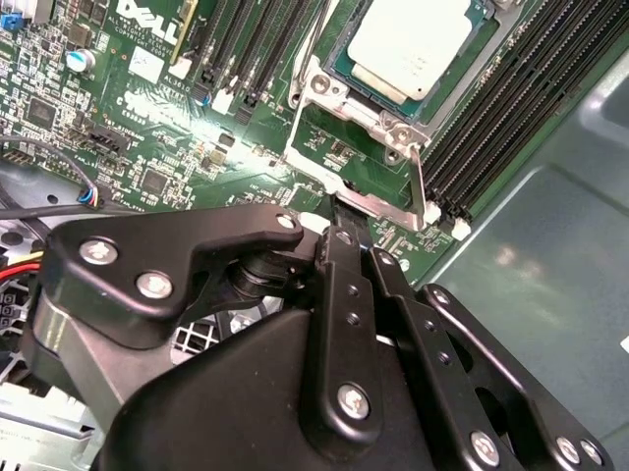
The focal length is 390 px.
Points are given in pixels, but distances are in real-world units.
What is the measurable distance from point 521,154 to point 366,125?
8.4 centimetres

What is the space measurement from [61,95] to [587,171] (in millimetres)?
241

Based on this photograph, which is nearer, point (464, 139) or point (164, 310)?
point (164, 310)

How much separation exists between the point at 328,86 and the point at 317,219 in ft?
0.222

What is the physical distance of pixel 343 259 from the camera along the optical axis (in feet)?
0.369

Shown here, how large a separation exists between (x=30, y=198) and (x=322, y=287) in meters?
0.208

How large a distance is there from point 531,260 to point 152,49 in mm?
195

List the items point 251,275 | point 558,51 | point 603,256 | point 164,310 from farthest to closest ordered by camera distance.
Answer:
point 558,51, point 603,256, point 251,275, point 164,310

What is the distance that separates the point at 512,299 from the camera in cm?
17.6

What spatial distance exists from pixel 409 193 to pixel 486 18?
87mm

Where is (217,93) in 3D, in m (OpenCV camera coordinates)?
(-0.041, -0.060, 0.165)

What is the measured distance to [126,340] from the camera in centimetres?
6.7

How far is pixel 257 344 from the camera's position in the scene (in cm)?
7.4

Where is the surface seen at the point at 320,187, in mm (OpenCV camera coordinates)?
(4, -24, 207)

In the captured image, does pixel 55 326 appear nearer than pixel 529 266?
Yes

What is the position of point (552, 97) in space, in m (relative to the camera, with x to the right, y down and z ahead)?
(0.115, -0.065, 0.184)

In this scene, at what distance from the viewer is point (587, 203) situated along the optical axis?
0.162 metres

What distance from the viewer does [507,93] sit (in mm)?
183

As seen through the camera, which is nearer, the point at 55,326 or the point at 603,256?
the point at 55,326

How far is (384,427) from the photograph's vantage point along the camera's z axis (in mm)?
70

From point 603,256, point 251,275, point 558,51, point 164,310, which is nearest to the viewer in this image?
point 164,310

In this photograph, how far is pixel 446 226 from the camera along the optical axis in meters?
0.200

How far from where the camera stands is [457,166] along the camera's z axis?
0.199m
